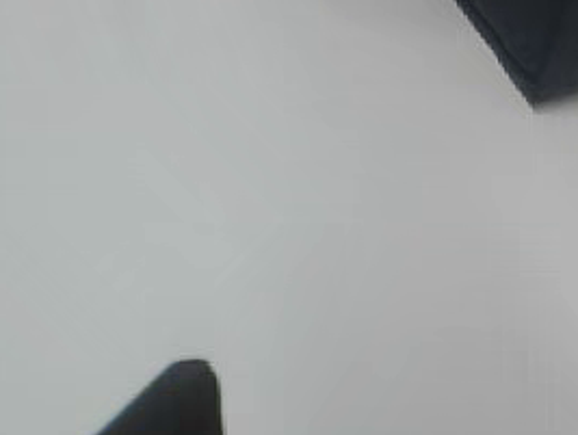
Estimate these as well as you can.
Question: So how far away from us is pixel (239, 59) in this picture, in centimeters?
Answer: 45.4 centimeters.

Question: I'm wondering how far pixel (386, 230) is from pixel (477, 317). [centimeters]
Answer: 5.0 centimeters.

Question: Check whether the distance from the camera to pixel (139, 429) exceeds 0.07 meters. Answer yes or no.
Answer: Yes.

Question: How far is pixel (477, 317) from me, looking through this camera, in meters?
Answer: 0.382 meters.

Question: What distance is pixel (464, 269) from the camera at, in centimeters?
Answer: 39.2 centimeters.

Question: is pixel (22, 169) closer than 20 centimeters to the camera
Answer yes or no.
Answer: No.

